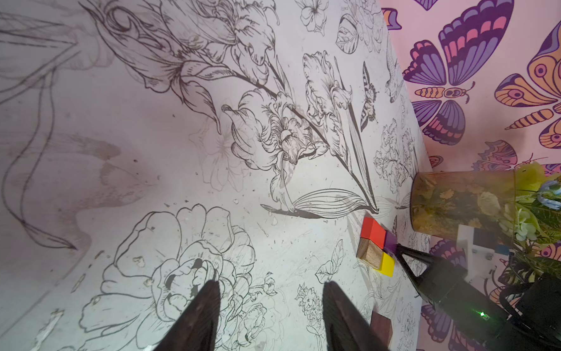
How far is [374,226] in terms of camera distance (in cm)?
33.2

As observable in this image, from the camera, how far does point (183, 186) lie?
0.450 ft

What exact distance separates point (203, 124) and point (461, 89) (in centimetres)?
57.6

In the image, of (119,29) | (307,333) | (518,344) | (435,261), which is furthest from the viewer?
(435,261)

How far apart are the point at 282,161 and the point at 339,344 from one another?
14.4 centimetres

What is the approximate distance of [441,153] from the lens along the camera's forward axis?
0.675 m

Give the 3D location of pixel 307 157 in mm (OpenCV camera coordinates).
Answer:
(28, -18, 230)

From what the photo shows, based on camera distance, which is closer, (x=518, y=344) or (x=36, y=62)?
(x=36, y=62)

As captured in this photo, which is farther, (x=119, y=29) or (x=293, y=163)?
(x=293, y=163)

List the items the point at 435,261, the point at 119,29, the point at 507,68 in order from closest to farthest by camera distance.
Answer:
the point at 119,29, the point at 435,261, the point at 507,68

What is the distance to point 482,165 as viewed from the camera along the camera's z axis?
0.662 m

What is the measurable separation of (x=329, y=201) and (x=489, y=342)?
284mm

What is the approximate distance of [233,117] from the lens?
0.162m

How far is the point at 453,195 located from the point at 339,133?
14.58 inches

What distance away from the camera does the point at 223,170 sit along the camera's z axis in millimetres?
157

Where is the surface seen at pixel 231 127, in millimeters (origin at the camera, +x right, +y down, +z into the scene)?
(-38, -34, 161)

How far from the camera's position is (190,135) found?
139 mm

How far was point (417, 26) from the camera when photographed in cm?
39.8

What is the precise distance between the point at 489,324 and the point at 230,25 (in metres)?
0.459

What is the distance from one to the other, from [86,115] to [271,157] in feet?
0.418

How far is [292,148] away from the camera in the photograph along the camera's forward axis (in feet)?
0.698

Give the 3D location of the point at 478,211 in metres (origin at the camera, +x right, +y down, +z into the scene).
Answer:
(0.402, 0.067, 0.446)

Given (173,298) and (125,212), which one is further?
(173,298)
